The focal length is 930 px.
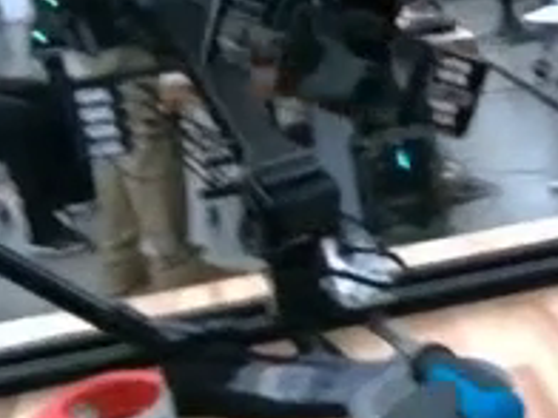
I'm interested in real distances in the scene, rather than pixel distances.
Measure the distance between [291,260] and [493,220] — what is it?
2666 millimetres

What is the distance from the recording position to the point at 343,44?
1.898ft

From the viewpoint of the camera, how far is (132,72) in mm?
2428

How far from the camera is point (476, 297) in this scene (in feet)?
2.875

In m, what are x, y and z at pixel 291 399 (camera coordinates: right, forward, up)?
(0.013, 0.733, -0.151)

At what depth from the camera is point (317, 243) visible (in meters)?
0.860

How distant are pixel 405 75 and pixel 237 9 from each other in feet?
0.368

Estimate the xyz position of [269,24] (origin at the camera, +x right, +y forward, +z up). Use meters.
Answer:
(-0.002, 0.606, 0.117)

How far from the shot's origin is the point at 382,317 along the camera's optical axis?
0.880m

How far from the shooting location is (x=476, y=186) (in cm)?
382.2

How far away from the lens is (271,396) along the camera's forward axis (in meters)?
0.743

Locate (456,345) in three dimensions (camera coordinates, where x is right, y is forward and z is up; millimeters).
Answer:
(159, 799, -121)

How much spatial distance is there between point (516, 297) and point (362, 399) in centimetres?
33.1

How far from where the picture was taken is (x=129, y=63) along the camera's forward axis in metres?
2.436

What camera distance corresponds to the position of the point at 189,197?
2791 mm

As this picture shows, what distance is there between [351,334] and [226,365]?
124mm
